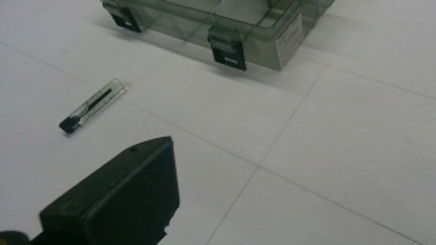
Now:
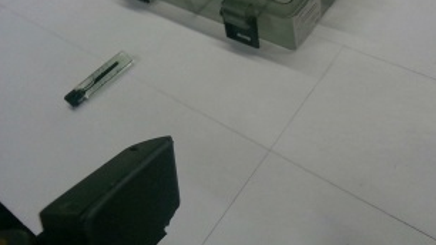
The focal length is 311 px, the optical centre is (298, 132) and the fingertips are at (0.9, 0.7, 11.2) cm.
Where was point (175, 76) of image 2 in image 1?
[167, 100]
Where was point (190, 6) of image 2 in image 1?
[179, 34]
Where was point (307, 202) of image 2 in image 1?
[295, 214]
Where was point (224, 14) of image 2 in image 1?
[211, 41]
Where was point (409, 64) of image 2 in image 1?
[388, 79]
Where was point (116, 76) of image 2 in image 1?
[109, 102]
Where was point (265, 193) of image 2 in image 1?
[255, 207]
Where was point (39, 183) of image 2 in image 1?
[35, 206]
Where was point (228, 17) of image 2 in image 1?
[216, 43]
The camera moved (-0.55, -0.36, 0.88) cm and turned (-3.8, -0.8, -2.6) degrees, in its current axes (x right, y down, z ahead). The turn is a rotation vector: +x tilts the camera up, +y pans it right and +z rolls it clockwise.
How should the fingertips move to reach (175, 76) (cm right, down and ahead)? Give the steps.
In image 1: (167, 100)
Lens distortion: small
Corrected for the turn = (167, 100) rotated by (3.8, 0.8, 2.6) degrees = (173, 73)
Disparity in y = 73 − 76 = -3 px, too small to triangulate
Depth ≈ 22.1 cm
Right of the camera = (x − centre x) × depth / focal length = (175 − 298) × 22.1 / 311 = -8.7 cm
Down from the camera = (y − centre y) × depth / focal length = (76 − 132) × 22.1 / 311 = -4.0 cm
Offset = (right, down, depth) − fingertips = (-8.7, -4.0, 22.1) − (0.9, 0.7, 11.2) = (-9.6, -4.7, 10.9) cm
Between the fingers? no
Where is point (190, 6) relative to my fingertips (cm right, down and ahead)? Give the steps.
In image 1: (179, 34)
Lens distortion: small
Corrected for the turn = (179, 34) rotated by (3.8, 0.8, 2.6) degrees = (186, 6)
Disparity in x = 186 − 190 = -4 px, too small to triangulate
Depth ≈ 24.4 cm
Right of the camera = (x − centre x) × depth / focal length = (190 − 298) × 24.4 / 311 = -8.5 cm
Down from the camera = (y − centre y) × depth / focal length = (6 − 132) × 24.4 / 311 = -9.9 cm
Offset = (right, down, depth) − fingertips = (-8.5, -9.9, 24.4) − (0.9, 0.7, 11.2) = (-9.4, -10.6, 13.2) cm
Between the fingers? no
